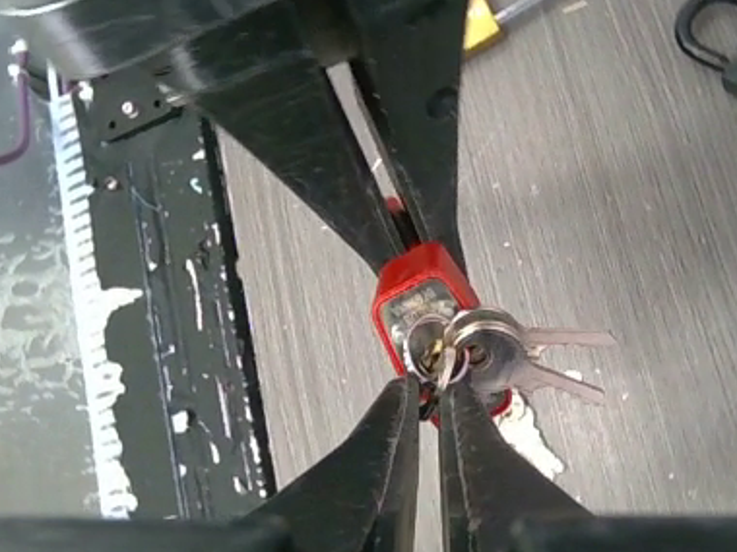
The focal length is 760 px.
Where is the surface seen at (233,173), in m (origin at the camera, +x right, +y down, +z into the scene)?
(-0.087, -0.067, 0.512)

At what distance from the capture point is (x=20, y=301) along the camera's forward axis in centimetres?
57.9

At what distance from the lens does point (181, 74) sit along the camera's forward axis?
125mm

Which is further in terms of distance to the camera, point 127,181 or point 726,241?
point 127,181

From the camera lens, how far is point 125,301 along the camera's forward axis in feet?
1.751

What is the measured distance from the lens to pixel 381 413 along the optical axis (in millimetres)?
123

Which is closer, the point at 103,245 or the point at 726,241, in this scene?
the point at 726,241

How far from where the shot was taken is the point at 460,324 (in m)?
0.144

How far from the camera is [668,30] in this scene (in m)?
0.397

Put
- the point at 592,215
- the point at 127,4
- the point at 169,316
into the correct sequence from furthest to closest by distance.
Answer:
the point at 169,316 → the point at 592,215 → the point at 127,4

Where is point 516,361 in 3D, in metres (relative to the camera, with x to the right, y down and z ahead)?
(0.029, 0.017, 0.146)

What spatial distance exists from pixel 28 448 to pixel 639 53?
0.480 metres

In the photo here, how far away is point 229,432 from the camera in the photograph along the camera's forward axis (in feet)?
1.587

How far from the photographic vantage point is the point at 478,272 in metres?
0.425

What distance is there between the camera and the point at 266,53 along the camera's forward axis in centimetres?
12.5

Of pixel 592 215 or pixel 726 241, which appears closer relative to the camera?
pixel 726 241

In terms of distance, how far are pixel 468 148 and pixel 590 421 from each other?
16.9cm

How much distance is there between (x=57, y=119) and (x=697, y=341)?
0.475 meters

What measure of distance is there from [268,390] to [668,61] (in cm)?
29.8

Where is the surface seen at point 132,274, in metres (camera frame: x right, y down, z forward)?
(-0.159, -0.001, 0.535)

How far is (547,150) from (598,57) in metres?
0.057

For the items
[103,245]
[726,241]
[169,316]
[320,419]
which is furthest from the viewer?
[103,245]

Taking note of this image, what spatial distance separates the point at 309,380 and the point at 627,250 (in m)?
0.201
